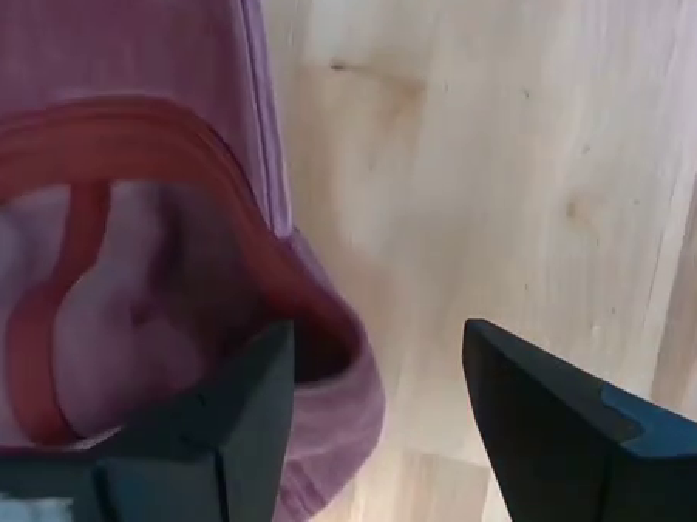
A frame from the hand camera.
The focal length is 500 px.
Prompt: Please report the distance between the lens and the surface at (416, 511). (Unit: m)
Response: Approx. 0.174 m.

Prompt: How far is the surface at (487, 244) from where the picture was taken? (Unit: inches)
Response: Approx. 6.7 in.

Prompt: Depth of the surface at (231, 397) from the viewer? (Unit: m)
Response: Approx. 0.070 m.

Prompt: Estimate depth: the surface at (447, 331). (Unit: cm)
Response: Approx. 17.1 cm.

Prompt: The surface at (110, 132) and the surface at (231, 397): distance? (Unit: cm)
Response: Approx. 11.3 cm.

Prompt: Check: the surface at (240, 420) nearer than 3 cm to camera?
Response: No.

